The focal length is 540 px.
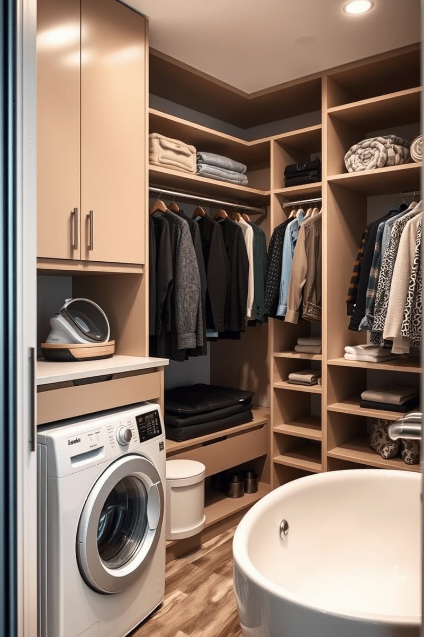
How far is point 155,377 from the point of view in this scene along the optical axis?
242 cm

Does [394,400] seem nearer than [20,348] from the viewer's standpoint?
No

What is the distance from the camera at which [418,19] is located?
2518 millimetres

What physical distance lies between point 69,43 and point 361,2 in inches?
50.4

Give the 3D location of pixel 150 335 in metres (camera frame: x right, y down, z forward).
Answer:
(-0.33, 0.09, 2.81)

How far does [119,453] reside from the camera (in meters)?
2.07

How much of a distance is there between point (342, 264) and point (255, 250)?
1.78ft

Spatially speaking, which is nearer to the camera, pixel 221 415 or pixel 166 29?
pixel 166 29

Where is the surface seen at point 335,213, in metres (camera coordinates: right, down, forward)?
(0.75, -0.63, 3.23)

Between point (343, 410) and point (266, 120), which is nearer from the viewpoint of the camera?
point (343, 410)

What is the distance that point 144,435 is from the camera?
221 centimetres

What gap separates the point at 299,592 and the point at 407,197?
2.35 metres

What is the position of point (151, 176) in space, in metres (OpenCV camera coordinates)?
(-0.33, -0.77, 2.92)

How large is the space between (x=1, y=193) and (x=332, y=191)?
91.6 inches

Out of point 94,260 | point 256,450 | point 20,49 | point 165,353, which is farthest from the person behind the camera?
point 256,450

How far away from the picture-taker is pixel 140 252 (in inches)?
100

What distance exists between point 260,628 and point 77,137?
6.26 feet

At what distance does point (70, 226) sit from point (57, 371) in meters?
0.61

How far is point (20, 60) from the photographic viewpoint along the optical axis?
1293mm

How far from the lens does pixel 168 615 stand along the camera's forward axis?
7.46 ft

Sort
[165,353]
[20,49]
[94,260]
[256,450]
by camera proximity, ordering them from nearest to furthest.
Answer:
1. [20,49]
2. [94,260]
3. [165,353]
4. [256,450]

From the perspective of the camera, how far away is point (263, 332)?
3713 millimetres

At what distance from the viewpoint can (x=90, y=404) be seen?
82.1 inches
